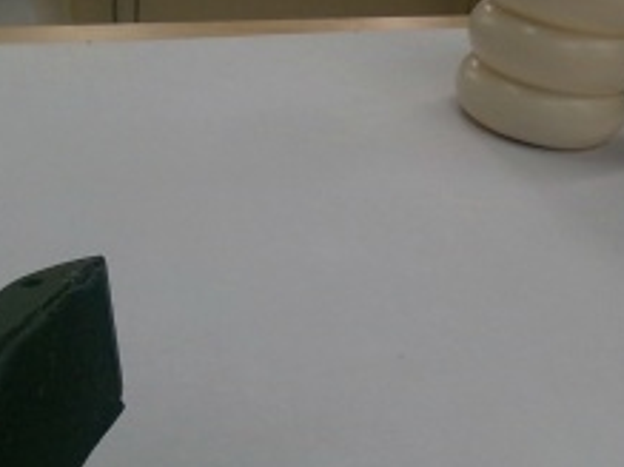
The distance between the lens and point x=300, y=166 is 30.1 cm.
From where the picture was taken, point x=551, y=109 is about 33.1 cm away.
Point x=106, y=143 sits 30.0 cm from the camera.
Subtracting the depth of point x=363, y=237 from that of point x=138, y=4 gives 124.7 cm.
Going straight from point x=300, y=166 to point x=551, y=109 covers 14.3 cm.
